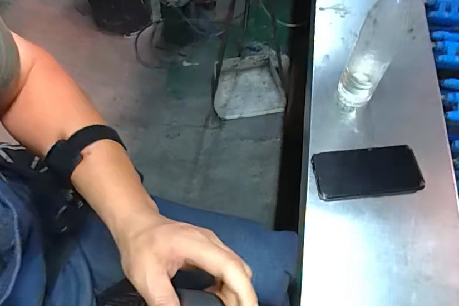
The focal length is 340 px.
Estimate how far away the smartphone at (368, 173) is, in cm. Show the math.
Edges: (314, 178), (420, 169)
True span across the view ≈ 16.3 cm
Span in the image = √((420 - 314)² + (178 - 169)²) = 106 px
Depth = focal length · true span / span in the image = 340 · 16.3 / 106 = 52.3 cm
